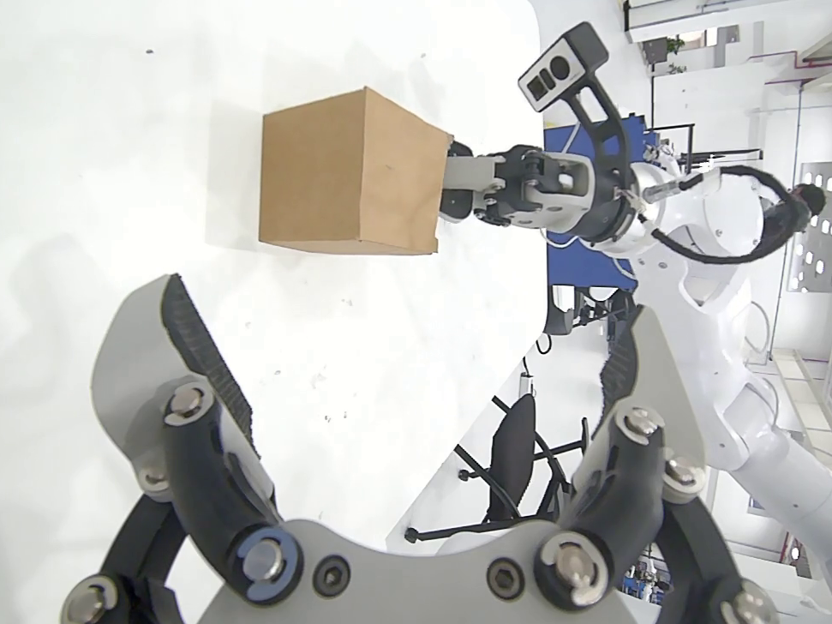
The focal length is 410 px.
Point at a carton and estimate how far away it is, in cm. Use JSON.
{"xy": [350, 179], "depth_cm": 21.7}
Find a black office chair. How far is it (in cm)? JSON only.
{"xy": [518, 455], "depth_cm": 161.5}
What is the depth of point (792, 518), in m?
0.44
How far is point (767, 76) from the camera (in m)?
5.57
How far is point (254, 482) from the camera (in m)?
0.07
